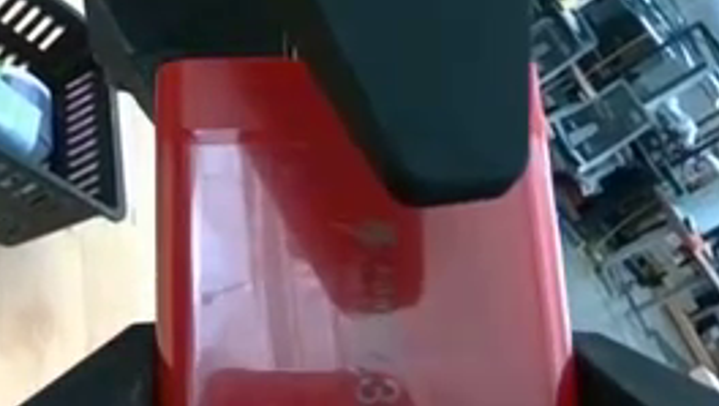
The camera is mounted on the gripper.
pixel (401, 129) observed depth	2.7 inches
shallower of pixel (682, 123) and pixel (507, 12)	Pixel (507, 12)
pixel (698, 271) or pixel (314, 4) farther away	Pixel (698, 271)
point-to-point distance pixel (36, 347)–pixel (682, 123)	201.3 inches
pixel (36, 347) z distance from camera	12.4 inches
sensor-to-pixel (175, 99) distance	3.8 inches
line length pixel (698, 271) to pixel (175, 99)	203.9 inches
